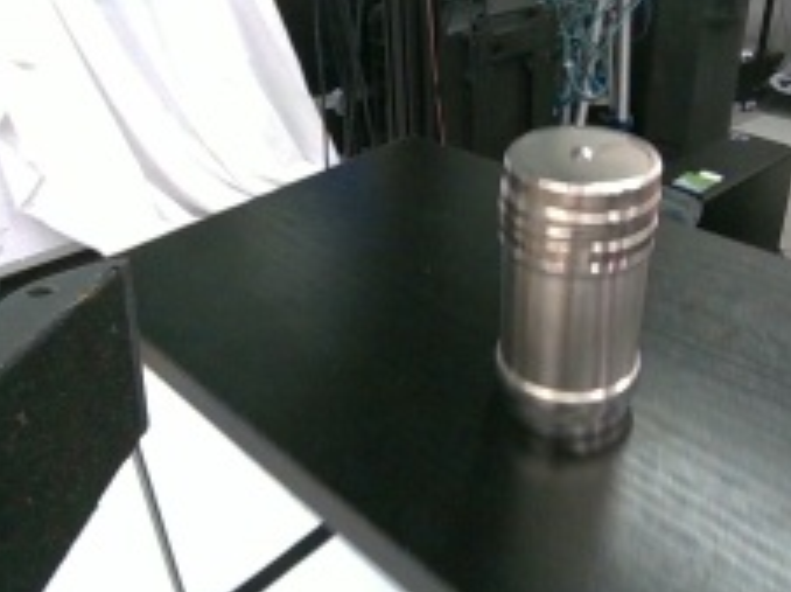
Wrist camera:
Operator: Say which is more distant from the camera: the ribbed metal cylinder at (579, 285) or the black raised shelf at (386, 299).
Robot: I think the black raised shelf.
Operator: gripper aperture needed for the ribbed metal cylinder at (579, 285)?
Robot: Around 3.8cm across.
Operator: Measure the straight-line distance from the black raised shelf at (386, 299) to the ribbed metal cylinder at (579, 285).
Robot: Around 10.7cm, point to point.
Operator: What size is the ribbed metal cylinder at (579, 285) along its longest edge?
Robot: 9.1cm end to end.
